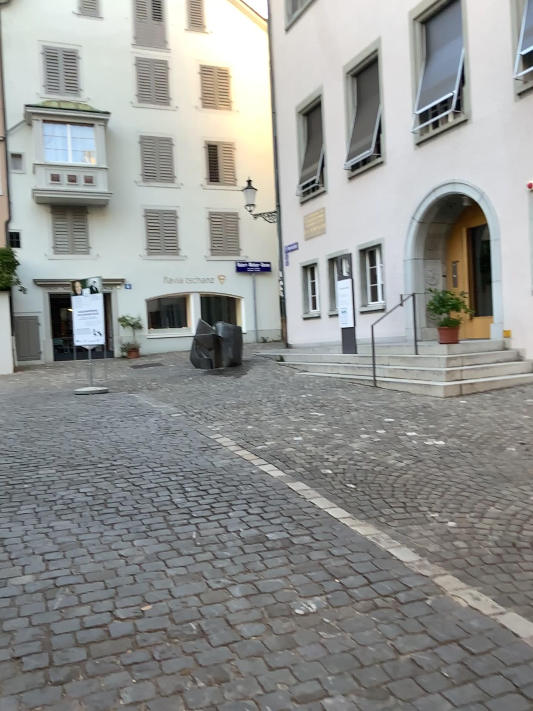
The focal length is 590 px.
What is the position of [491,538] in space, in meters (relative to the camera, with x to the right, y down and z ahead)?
(1.39, 1.18, 3.63)

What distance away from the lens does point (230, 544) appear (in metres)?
3.56

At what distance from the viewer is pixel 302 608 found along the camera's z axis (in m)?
2.82

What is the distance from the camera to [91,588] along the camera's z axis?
3.01m

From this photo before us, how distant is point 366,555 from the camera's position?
135 inches

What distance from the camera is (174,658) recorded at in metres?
2.41

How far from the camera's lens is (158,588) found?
300cm

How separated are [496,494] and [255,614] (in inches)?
92.5

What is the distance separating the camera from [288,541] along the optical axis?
11.9 feet

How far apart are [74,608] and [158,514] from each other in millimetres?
1284

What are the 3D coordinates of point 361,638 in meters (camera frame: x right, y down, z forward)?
(0.42, 1.27, 2.57)

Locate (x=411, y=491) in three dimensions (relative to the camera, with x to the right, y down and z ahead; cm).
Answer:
(111, 109, 448)

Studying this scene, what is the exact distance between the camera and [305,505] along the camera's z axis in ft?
14.2

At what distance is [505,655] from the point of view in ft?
8.05
